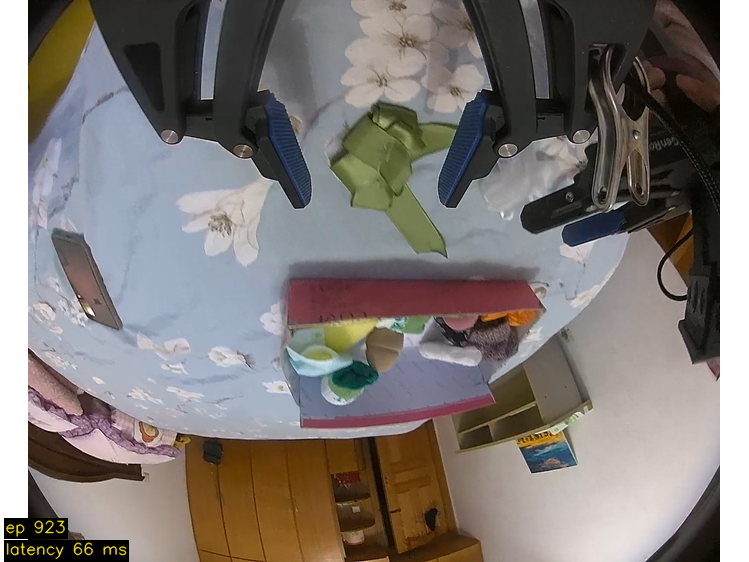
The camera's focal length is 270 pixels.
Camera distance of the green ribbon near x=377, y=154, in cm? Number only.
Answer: 15.1
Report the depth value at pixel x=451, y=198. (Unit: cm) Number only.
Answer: 10.4
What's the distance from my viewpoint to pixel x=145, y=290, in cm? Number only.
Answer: 19.6
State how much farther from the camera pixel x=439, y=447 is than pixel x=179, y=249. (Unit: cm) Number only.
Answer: 273.5
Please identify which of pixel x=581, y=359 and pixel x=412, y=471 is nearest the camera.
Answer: pixel x=581, y=359
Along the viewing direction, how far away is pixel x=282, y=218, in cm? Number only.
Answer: 17.9
